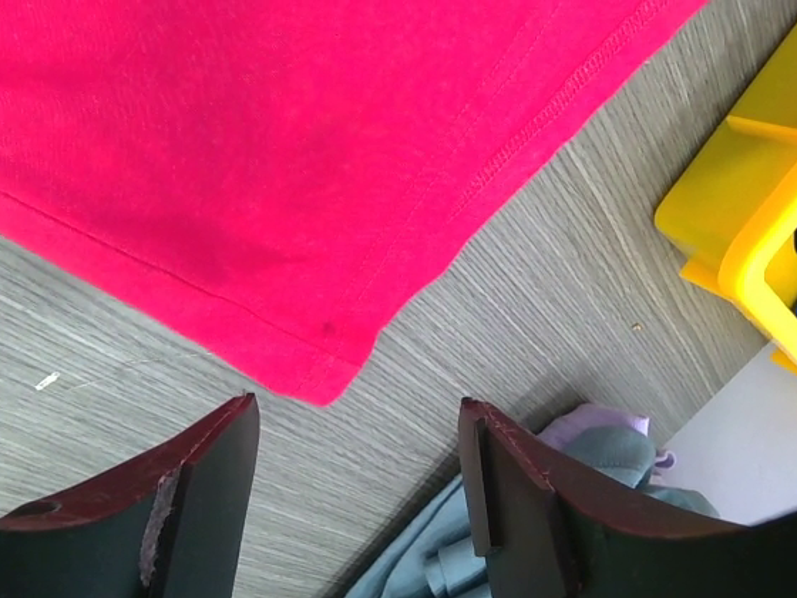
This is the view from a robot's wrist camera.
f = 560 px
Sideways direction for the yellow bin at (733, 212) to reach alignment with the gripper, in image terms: left.
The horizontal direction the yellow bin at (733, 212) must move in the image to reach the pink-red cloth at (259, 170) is left.
